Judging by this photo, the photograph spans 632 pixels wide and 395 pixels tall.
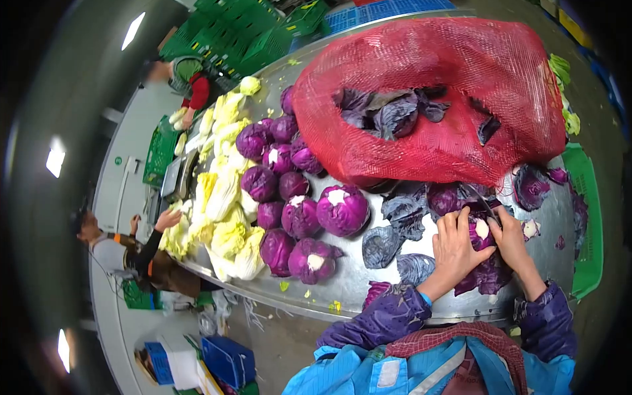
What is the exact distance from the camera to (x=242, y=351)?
1.321m

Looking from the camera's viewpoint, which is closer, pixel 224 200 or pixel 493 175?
pixel 493 175

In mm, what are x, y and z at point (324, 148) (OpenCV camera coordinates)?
(20, -117, 481)

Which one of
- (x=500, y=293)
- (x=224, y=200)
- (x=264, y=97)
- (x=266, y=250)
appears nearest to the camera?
(x=500, y=293)

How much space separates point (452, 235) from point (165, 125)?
2.099 m

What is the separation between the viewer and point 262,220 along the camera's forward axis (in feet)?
1.923

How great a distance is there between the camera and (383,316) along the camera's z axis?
0.279m

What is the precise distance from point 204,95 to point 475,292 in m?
1.612

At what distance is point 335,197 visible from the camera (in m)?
0.440

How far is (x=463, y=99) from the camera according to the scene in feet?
1.362

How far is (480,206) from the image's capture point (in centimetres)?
29.9

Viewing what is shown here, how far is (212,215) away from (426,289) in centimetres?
59.8

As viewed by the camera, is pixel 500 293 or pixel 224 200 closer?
pixel 500 293

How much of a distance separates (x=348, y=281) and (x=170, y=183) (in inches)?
48.42

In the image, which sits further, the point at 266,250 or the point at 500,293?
the point at 266,250

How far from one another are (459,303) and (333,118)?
0.499 metres

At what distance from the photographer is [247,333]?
4.785 ft

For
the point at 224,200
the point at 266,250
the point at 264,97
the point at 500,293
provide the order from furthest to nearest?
the point at 264,97 > the point at 224,200 > the point at 266,250 > the point at 500,293

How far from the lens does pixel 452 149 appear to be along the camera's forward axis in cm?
39.0

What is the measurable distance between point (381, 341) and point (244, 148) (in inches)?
23.77

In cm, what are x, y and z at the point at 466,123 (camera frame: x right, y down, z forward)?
(35.0, -17.7, 36.4)

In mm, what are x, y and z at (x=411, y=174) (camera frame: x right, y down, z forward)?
(188, -46, 373)

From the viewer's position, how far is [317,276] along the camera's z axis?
0.453m
